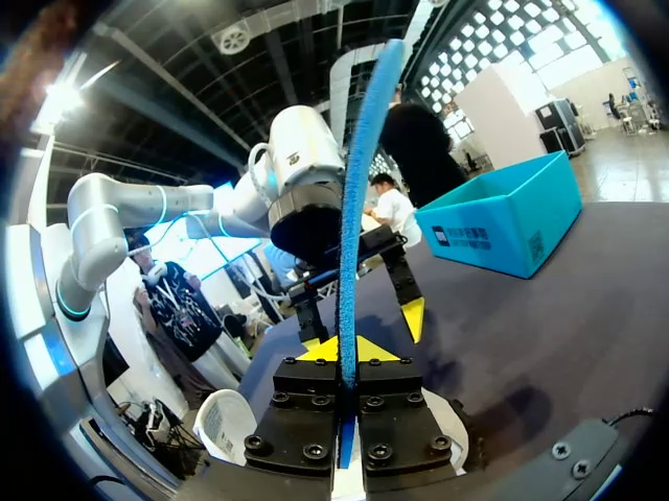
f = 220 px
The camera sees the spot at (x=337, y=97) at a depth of 498.2cm.
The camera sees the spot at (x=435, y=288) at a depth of 44.2cm.
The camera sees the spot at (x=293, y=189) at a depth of 17.2cm.
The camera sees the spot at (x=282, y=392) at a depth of 6.8cm.
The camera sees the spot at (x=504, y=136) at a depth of 382.3cm.
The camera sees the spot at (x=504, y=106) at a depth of 326.4cm.
